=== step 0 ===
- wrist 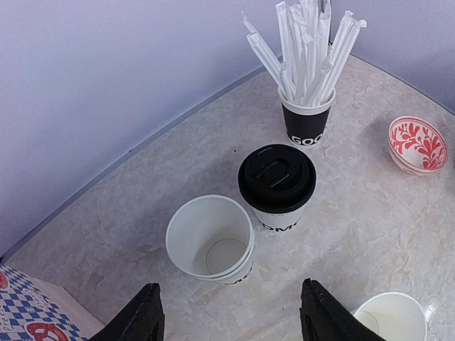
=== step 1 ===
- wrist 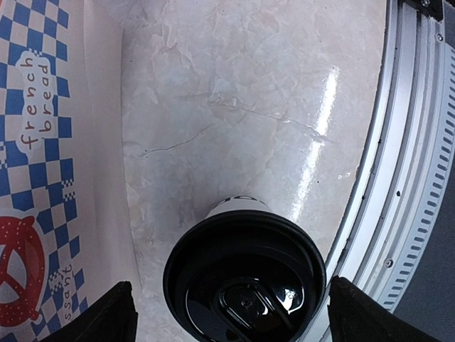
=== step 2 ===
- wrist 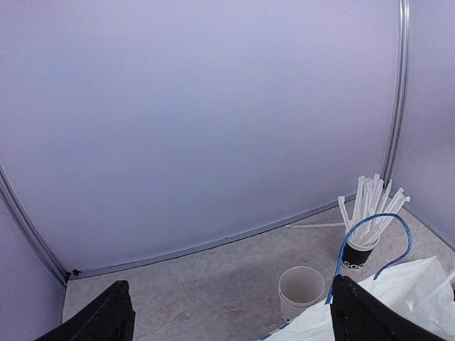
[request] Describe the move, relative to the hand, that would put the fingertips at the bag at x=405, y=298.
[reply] 28.8 cm right; 23.1 cm down; 11.4 cm forward.
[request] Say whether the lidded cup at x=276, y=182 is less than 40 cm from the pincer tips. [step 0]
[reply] Yes.
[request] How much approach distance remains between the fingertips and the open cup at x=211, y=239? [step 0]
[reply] 20.8 cm.
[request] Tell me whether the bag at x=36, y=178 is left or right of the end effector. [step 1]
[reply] Left.
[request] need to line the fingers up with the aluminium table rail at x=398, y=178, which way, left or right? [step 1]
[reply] Right.
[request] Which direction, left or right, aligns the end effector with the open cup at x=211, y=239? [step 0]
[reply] Left.
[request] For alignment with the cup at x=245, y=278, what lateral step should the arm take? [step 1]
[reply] 0.7 cm right.
